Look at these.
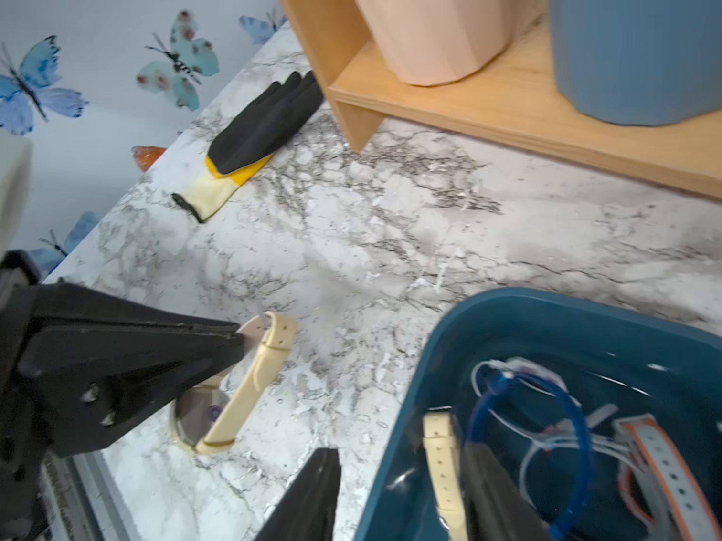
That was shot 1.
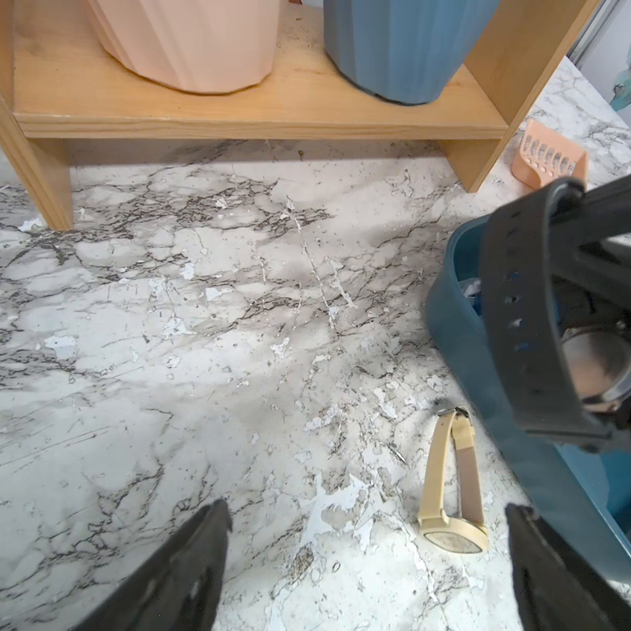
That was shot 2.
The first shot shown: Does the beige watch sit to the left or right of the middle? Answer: Left.
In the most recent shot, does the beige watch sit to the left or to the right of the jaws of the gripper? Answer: Right.
